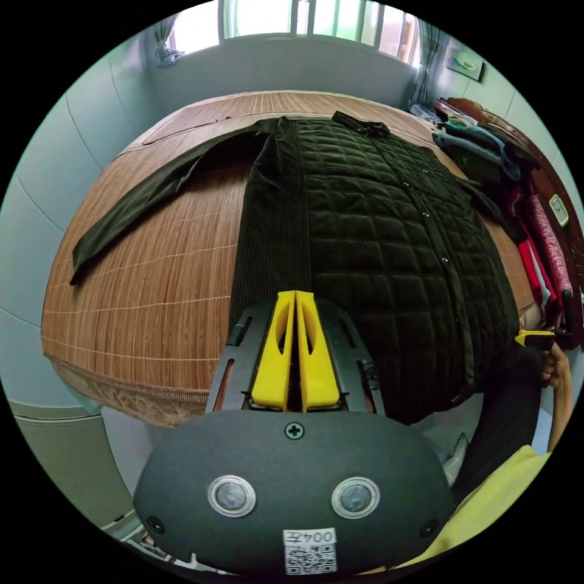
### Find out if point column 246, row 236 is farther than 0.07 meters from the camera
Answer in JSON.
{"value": true}

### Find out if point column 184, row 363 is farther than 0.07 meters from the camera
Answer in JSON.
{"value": true}

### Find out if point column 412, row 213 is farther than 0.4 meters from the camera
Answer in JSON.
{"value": false}

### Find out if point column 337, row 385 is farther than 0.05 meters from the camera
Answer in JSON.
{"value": true}

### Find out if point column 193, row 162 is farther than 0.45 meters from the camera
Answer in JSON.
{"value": false}

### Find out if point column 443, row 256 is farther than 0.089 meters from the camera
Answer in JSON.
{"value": true}

